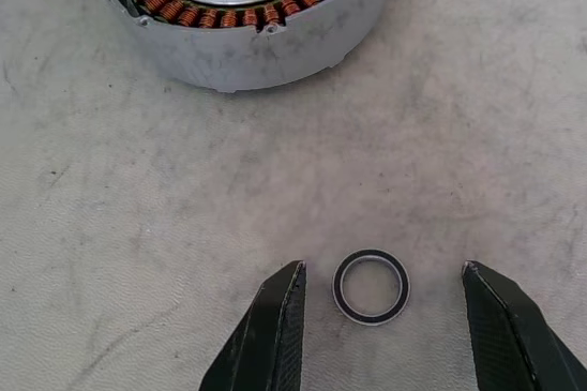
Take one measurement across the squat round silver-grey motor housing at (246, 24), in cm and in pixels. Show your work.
Actual size ≈ 7.1 cm
Opposite edges: (125, 24), (374, 24)
Apparent size = 374 - 125 = 249 px
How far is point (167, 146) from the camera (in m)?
0.12
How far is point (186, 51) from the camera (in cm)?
11.4
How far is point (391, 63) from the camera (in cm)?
13.2
